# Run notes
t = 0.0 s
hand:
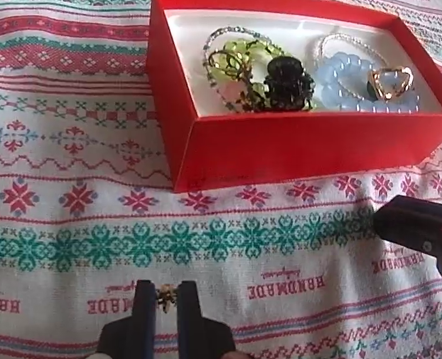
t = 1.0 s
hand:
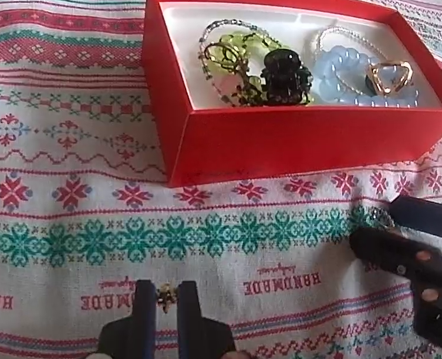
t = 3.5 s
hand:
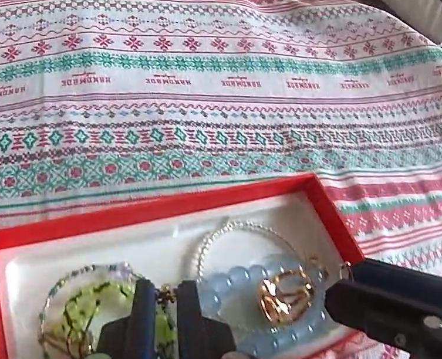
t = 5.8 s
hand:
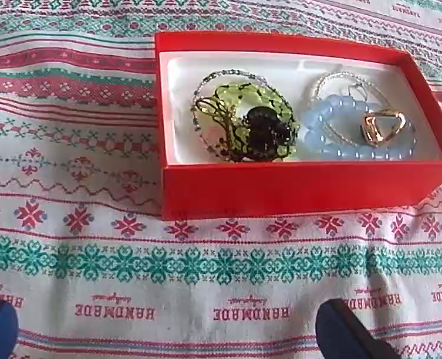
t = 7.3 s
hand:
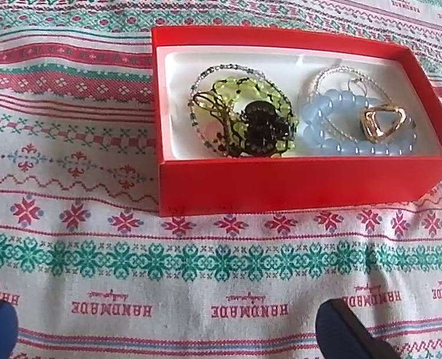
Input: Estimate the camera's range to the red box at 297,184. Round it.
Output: 7 inches
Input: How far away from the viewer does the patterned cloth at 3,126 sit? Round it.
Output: 8 inches
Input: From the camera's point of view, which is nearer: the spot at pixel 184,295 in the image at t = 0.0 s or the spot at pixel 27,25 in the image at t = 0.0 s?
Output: the spot at pixel 184,295 in the image at t = 0.0 s
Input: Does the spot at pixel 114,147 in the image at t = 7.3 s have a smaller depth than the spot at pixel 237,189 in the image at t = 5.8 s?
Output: no
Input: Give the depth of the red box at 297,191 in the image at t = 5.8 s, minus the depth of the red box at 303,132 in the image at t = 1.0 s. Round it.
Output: 1 inch
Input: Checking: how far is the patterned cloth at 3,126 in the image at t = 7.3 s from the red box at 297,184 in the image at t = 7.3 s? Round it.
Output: 7 inches
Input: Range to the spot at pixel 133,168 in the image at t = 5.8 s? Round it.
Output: 8 inches
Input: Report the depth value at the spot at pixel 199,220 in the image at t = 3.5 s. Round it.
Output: 7 inches
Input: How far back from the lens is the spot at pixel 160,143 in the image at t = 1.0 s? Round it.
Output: 7 inches
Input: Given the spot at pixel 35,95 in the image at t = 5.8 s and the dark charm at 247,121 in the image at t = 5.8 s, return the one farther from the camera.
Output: the spot at pixel 35,95 in the image at t = 5.8 s
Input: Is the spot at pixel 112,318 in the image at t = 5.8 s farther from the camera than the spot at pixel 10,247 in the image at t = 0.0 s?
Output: yes
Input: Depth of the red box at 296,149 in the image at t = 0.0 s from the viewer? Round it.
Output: 7 inches
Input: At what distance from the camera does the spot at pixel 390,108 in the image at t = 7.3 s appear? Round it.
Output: 8 inches
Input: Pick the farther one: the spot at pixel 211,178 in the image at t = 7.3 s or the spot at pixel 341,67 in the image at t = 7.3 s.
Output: the spot at pixel 341,67 in the image at t = 7.3 s
